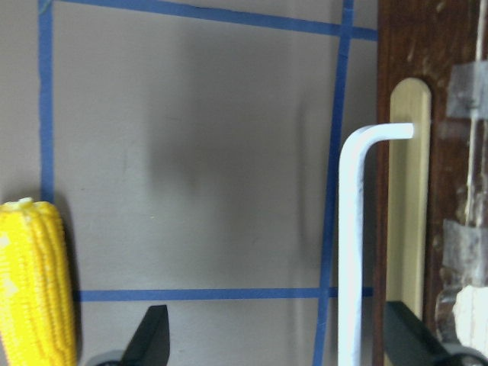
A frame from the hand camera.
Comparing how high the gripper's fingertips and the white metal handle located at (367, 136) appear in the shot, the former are lower.
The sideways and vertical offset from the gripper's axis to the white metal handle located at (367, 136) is 2 in right and 3 in up.
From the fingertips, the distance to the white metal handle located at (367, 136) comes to 4 in.
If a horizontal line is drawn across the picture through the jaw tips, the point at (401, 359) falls below it.
